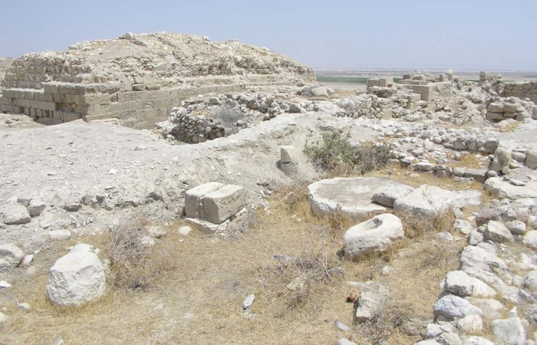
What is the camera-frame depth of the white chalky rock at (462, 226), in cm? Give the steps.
Edges: (454, 221), (471, 231)
True size across the view ≈ 24.1 cm
Size in the image = sqrt((471 - 454)^2 + (231 - 221)^2) = 20 px
Focal length ≈ 400 px
Distance from the camera = focal length * true size / size in the image = 400 * 24.1 / 20 = 482.0 cm
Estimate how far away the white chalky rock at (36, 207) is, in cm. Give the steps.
Edges: (27, 206), (46, 206)
True size across the view ≈ 24.3 cm
Size in the image = 46 - 27 = 19 px
Distance from the camera = focal length * true size / size in the image = 400 * 24.3 / 19 = 511.6 cm
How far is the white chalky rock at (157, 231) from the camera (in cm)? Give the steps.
Edges: (147, 232), (166, 232)
True size across the view ≈ 26.0 cm
Size in the image = 166 - 147 = 19 px
Distance from the camera = focal length * true size / size in the image = 400 * 26.0 / 19 = 547.4 cm
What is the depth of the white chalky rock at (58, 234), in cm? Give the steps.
Edges: (48, 235), (71, 234)
True size across the view ≈ 28.6 cm
Size in the image = sqrt((71 - 48)^2 + (235 - 234)^2) = 23 px
Distance from the camera = focal length * true size / size in the image = 400 * 28.6 / 23 = 497.4 cm
